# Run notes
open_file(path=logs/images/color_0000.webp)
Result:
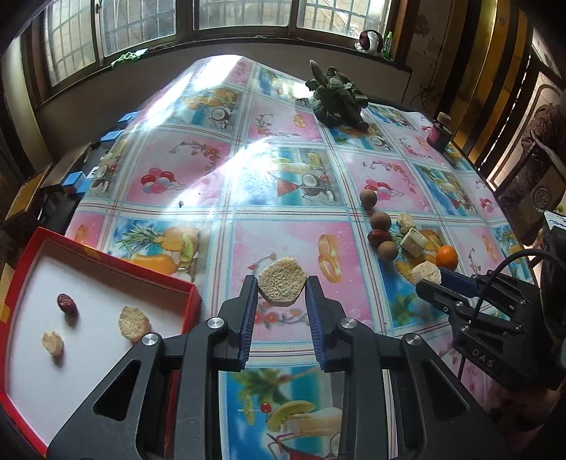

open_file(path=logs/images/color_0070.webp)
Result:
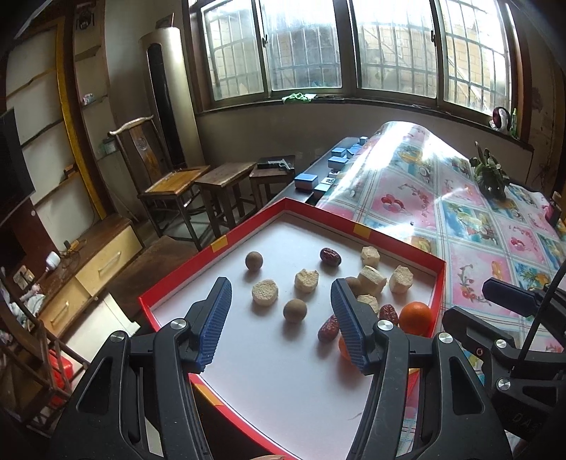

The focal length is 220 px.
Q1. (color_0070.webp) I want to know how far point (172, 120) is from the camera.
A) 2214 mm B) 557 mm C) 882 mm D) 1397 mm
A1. D)

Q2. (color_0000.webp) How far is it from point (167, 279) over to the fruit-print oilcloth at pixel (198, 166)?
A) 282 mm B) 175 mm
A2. B)

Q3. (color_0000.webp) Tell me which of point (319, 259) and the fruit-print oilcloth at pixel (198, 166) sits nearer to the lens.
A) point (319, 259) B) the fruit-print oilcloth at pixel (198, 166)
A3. A)

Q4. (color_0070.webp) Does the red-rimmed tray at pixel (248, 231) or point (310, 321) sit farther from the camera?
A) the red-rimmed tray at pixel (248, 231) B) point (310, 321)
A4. A)

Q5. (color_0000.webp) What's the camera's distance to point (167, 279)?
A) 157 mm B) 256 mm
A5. A)

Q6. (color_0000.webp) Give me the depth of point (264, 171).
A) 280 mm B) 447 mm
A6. A)

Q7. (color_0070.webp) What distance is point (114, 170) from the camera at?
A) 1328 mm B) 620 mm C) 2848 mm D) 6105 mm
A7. A)

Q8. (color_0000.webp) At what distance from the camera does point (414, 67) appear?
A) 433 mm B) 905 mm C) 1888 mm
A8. B)

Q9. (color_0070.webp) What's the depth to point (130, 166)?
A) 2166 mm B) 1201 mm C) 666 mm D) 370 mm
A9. B)

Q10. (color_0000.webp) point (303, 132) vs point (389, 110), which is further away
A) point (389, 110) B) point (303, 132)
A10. A)

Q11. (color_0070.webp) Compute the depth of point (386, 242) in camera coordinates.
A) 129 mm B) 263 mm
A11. B)

